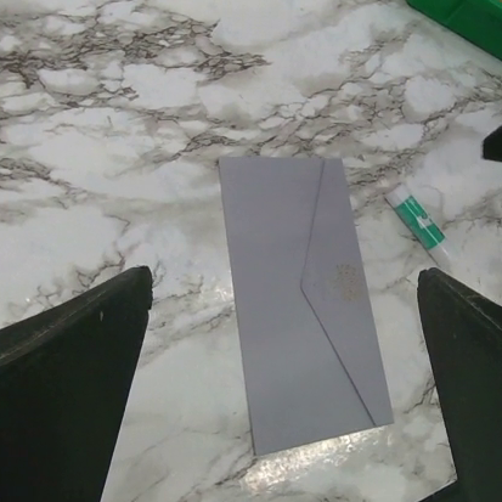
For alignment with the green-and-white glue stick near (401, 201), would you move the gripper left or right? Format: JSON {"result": "right"}
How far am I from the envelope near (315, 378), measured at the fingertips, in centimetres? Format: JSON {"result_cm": 22}
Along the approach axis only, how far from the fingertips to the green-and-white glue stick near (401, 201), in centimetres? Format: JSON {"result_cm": 21}
